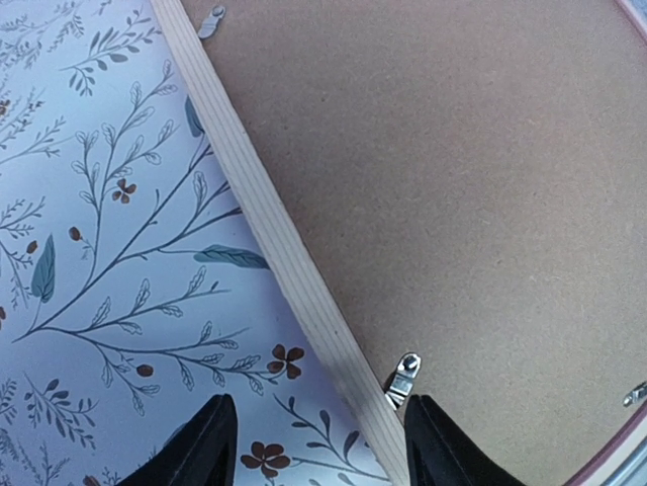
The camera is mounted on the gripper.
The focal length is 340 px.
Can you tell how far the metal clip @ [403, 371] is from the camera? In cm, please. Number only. 12.1
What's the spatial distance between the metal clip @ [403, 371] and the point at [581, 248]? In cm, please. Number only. 10.2
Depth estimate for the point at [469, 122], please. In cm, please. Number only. 13.5
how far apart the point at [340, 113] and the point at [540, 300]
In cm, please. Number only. 11.6
